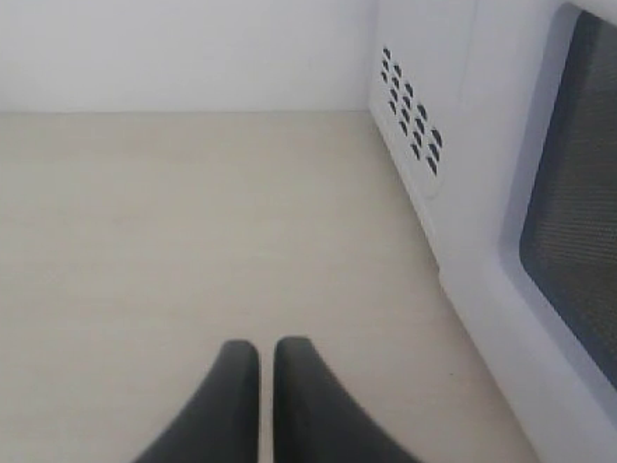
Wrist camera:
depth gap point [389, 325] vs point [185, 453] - 30 cm
